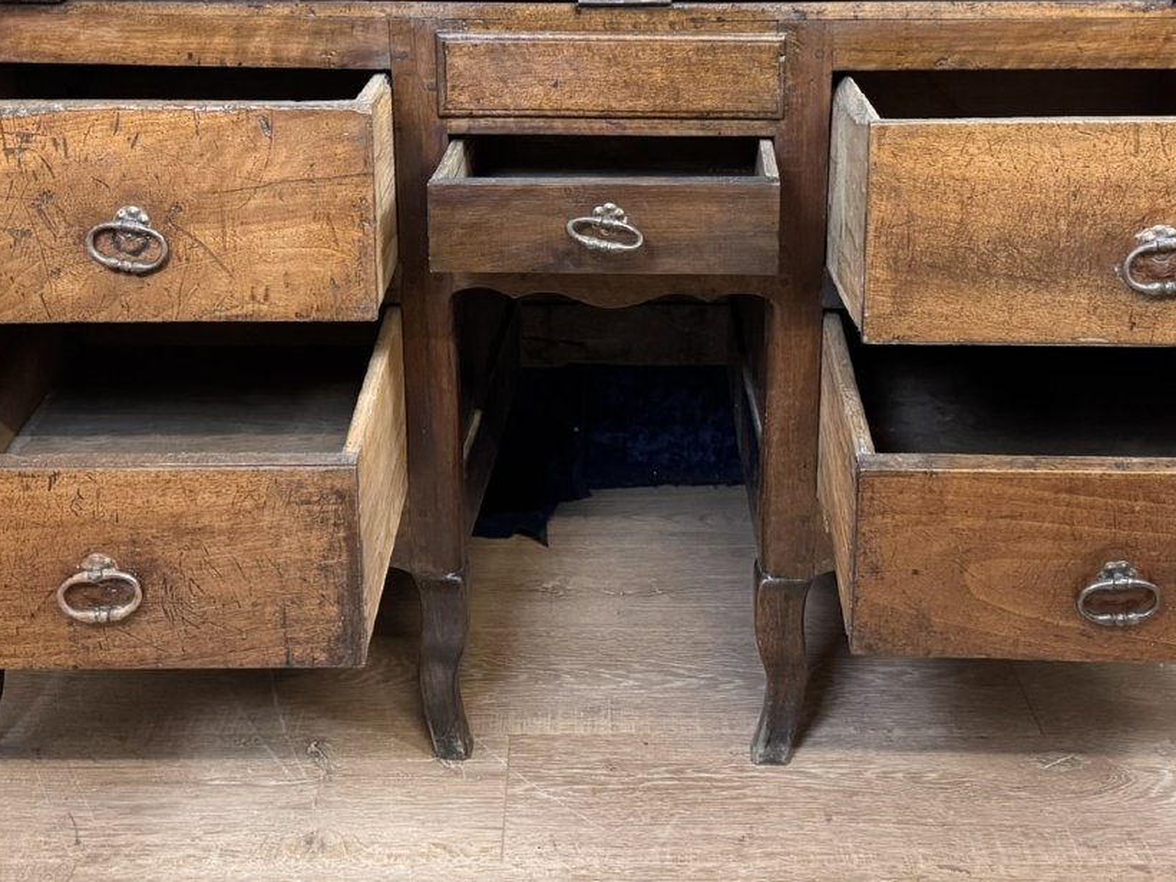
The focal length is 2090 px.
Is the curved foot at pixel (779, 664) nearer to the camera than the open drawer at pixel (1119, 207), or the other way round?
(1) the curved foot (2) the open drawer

2

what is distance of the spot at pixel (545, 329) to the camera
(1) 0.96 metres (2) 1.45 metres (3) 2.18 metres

3

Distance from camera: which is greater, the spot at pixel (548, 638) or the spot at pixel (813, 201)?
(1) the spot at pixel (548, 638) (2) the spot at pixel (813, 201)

1

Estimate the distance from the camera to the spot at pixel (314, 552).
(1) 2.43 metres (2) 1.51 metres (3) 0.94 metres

2

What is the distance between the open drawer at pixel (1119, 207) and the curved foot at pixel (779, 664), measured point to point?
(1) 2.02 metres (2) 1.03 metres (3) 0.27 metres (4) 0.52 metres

4

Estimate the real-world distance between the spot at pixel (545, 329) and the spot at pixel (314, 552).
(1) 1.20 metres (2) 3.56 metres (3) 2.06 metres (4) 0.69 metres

4

